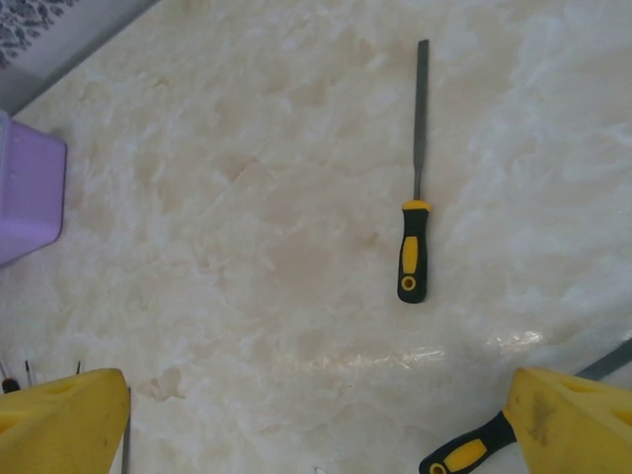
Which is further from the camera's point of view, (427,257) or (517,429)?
(427,257)

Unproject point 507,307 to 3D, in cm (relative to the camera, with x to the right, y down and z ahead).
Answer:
(10.3, 3.6, 20.9)

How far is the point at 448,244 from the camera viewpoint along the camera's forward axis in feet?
0.759

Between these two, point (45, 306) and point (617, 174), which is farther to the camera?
point (45, 306)

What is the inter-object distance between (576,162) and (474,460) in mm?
163

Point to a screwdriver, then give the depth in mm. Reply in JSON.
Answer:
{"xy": [415, 232], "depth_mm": 232}

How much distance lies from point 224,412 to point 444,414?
0.166 meters

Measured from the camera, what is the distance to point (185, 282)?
0.343 m

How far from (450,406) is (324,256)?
0.401 feet

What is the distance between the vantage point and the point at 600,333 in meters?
0.186

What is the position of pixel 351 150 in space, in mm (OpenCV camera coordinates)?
(25, -65, 278)

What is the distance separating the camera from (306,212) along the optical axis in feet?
0.946

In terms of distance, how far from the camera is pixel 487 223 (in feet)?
0.729

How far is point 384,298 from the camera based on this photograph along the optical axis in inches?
9.69

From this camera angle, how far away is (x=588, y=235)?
0.643ft

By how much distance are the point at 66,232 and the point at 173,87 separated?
0.223 meters

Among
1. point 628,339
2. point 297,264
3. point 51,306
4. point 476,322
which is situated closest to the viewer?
point 628,339

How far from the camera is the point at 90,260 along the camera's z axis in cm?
42.9
